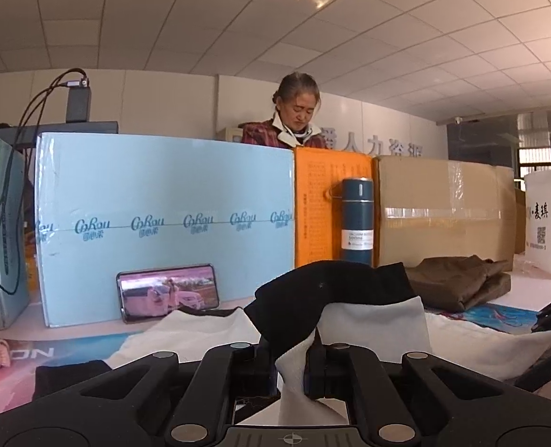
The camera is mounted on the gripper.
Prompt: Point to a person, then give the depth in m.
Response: column 298, row 117, 1.5 m

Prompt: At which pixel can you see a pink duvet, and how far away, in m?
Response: not in frame

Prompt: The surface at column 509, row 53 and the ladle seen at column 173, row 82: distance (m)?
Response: no ladle in this image

